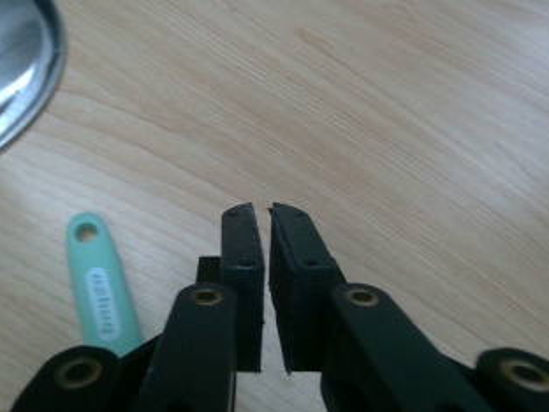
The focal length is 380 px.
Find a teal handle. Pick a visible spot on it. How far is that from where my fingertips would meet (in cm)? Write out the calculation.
Where the fingertips would meet: pixel (259, 240), depth ≈ 11.2 cm
Teal handle: pixel (109, 324), depth ≈ 12.4 cm
Forward = object depth − fingertip depth = 12.4 − 11.2 = 1.2 cm
Right of the fingertips ≈ -4.8 cm
Down from the fingertips ≈ 2.8 cm
Distance = √(forward² + right² + down²) = √(1.2² + (-4.8)² + 2.8²) = 5.7 cm
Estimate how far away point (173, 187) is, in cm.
15.3
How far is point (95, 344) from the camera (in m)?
0.122
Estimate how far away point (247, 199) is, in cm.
15.6
